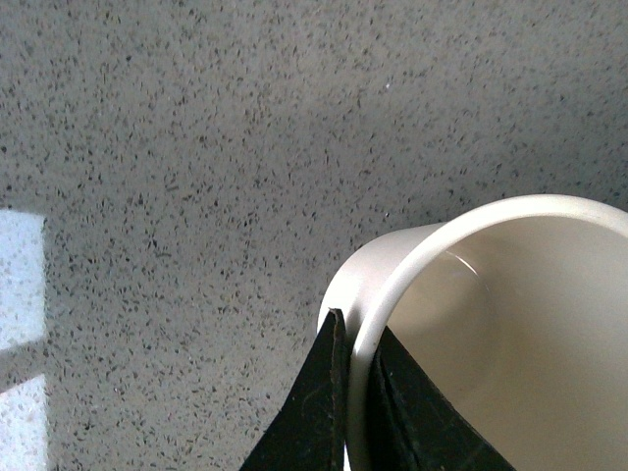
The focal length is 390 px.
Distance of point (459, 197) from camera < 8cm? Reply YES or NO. NO
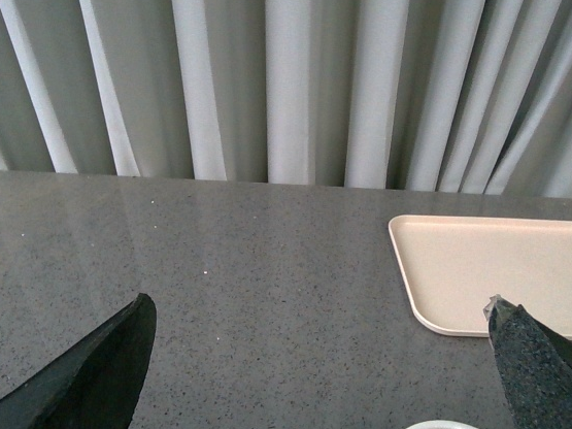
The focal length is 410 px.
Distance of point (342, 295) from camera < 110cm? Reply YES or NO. YES
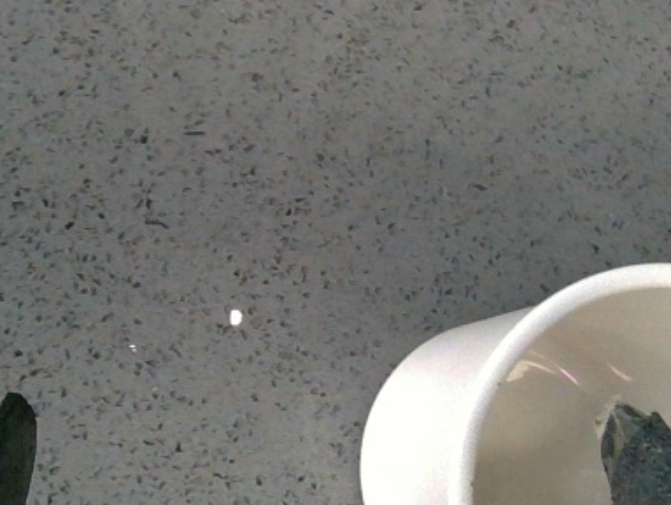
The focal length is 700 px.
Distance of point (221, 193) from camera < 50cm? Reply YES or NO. YES
